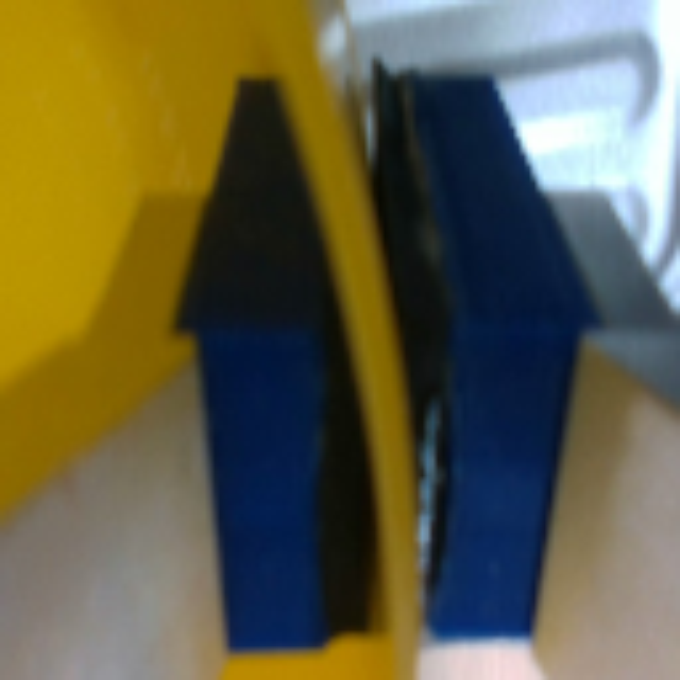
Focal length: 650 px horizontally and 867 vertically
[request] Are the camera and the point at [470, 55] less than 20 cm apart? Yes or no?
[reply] yes
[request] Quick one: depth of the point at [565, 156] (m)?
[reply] 0.128 m or so.
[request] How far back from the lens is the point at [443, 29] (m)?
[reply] It's about 0.119 m away.
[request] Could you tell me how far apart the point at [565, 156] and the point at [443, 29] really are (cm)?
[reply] ~3.1 cm
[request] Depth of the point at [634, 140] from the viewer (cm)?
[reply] Looks like 12.7 cm.
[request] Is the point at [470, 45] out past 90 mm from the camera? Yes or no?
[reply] yes
